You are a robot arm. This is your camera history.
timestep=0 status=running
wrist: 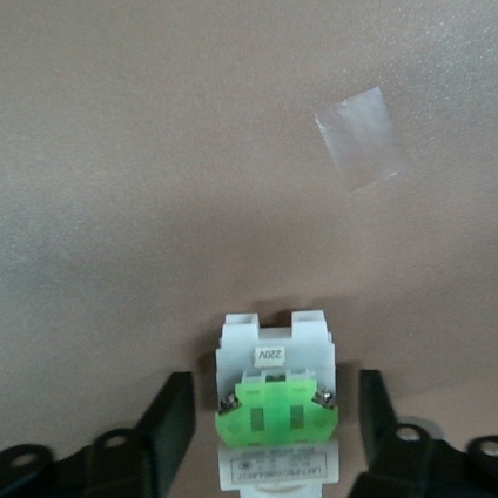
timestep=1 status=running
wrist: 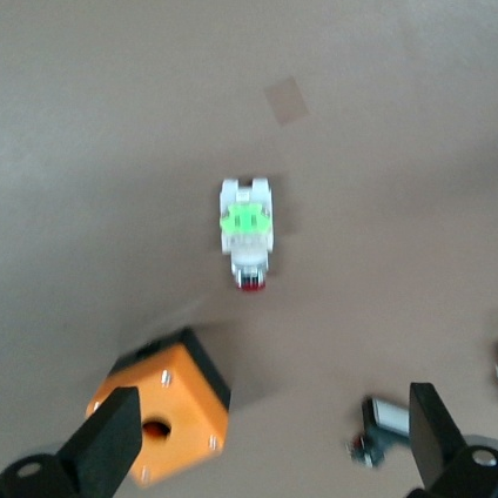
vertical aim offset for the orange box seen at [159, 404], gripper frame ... Down 0.081 m.
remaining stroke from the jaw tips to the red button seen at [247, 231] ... 0.167 m.
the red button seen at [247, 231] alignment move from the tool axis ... Left 0.033 m, then up 0.040 m.
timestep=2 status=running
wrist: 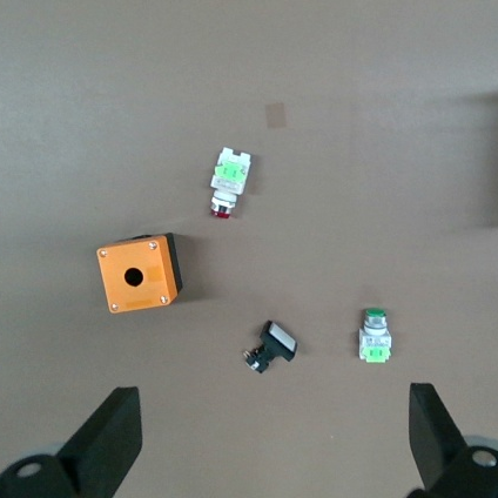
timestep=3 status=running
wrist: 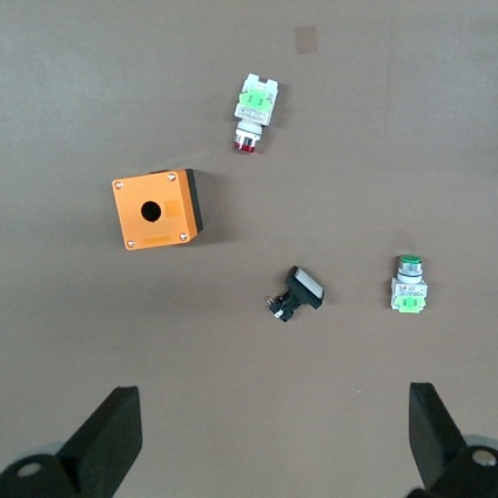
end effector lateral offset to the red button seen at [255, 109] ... Left 0.046 m.
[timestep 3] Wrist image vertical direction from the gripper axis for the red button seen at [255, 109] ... Up.
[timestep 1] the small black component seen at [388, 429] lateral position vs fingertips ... Right 0.078 m.
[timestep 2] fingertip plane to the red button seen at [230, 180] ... 0.388 m.
